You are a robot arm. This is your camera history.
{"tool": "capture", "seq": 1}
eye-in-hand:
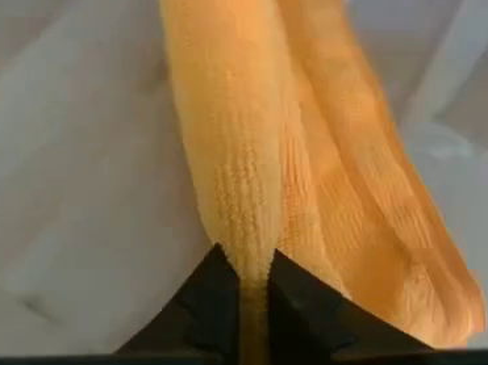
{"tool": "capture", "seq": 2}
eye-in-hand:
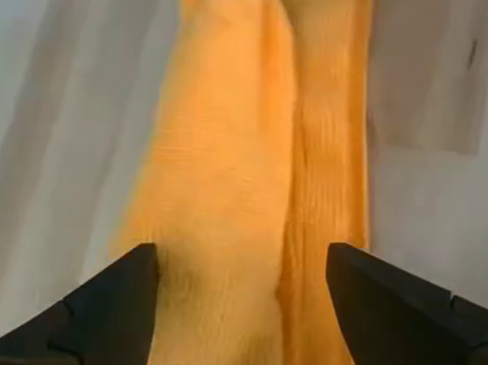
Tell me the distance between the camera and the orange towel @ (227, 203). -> 12.2 centimetres.
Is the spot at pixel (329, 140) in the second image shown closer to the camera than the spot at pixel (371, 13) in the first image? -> Yes.
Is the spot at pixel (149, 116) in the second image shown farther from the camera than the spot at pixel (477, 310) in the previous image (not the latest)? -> Yes.
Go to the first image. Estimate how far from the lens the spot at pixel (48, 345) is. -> 11.5 centimetres.
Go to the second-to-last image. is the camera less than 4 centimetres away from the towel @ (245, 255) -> No.
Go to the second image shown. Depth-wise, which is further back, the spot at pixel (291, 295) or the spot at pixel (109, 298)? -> The spot at pixel (291, 295).
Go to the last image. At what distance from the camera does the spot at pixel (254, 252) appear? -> 12.3 centimetres.
